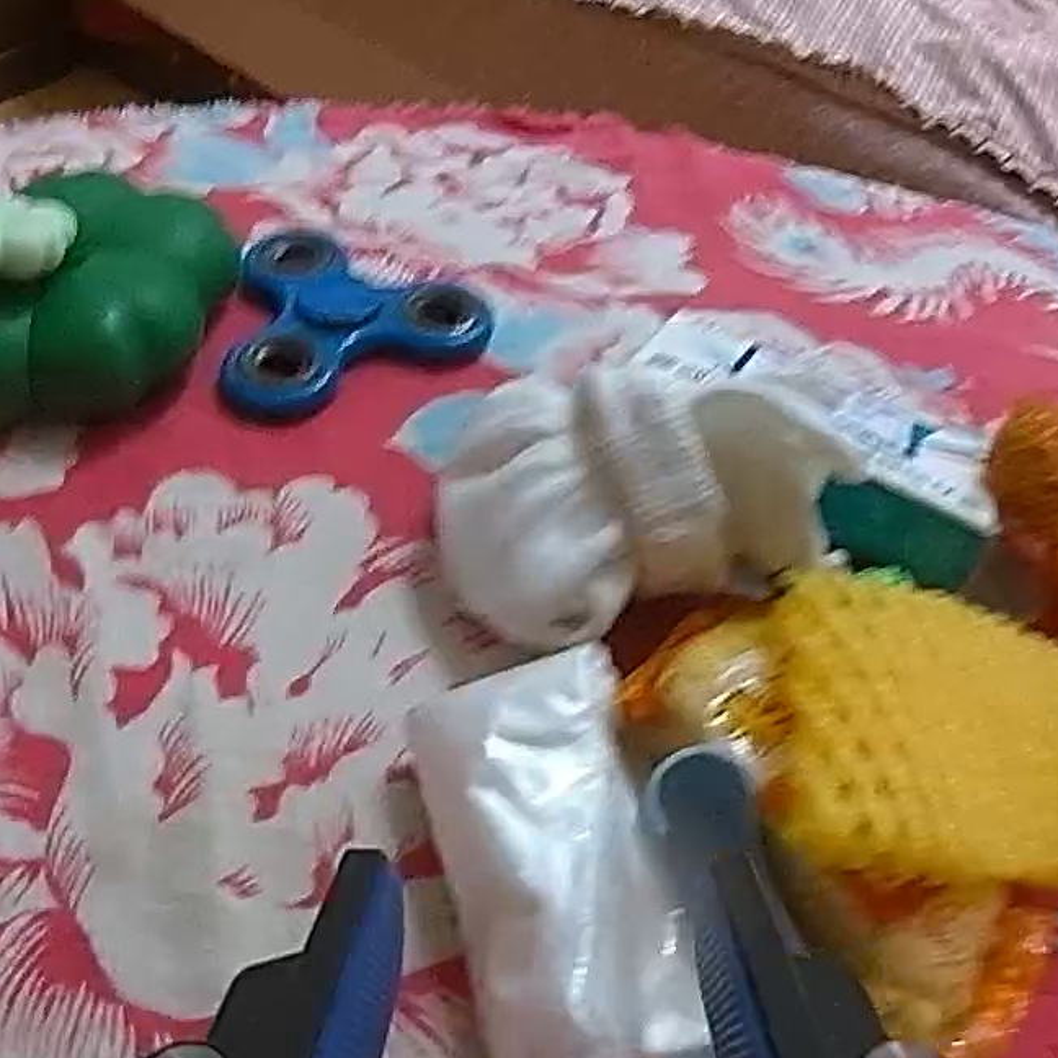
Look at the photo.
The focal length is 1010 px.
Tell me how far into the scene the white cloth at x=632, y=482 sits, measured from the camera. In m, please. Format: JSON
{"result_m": 0.182}
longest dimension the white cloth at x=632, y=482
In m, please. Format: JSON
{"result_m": 0.080}
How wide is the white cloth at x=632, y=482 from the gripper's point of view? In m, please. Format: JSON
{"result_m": 0.044}
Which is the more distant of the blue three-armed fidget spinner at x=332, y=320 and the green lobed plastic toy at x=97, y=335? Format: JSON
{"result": "blue three-armed fidget spinner"}
